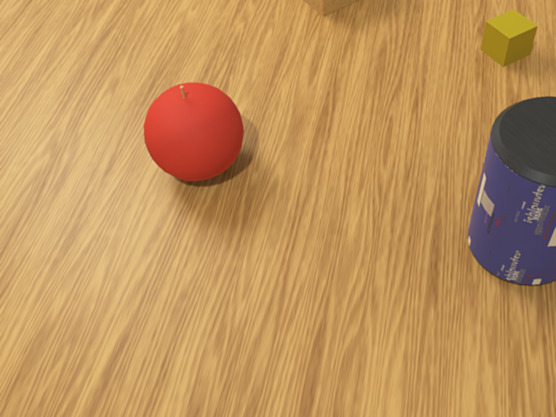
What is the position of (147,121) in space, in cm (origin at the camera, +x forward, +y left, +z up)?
(47.9, 10.0, 6.6)

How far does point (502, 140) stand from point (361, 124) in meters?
0.188

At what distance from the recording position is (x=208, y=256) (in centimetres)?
46.9

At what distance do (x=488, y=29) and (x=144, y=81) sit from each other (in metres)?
0.324

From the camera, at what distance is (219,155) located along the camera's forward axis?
18.73 inches

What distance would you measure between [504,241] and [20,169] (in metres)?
0.401

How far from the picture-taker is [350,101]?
559 mm

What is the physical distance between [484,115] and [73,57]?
0.407 meters

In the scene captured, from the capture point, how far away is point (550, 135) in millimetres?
363

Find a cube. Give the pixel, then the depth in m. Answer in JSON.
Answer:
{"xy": [508, 37], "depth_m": 0.544}

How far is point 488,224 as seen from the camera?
0.403 metres

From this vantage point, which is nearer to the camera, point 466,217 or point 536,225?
point 536,225

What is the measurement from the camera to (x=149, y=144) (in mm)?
481

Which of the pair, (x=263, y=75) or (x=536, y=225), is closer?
(x=536, y=225)

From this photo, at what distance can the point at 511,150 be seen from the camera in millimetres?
359

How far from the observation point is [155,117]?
0.472 meters

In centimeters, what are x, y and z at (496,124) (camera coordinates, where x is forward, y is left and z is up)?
(37.6, -13.1, 5.1)

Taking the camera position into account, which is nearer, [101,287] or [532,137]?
[532,137]
